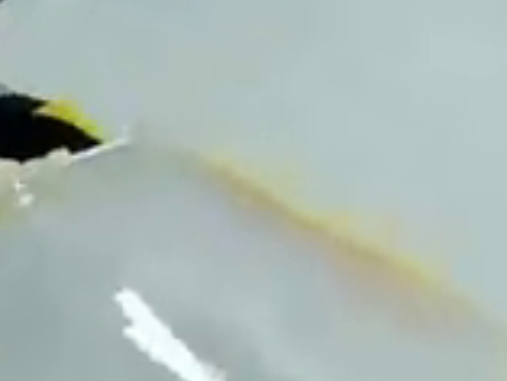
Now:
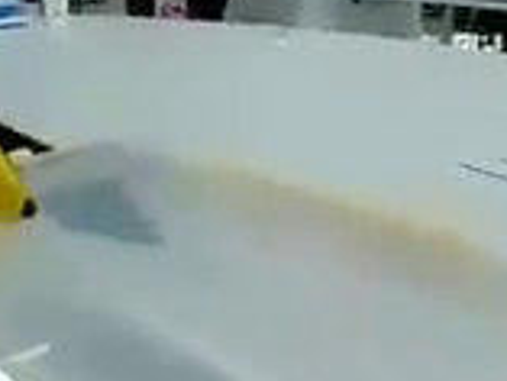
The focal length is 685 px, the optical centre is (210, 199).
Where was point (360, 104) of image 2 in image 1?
[463, 35]
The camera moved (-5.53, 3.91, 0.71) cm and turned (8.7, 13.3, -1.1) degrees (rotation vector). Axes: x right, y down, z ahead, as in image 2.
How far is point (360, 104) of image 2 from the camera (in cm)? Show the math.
Match in image 1: (463, 35)
Lens distortion: too large to triangulate
Estimated depth ≈ 69.6 cm
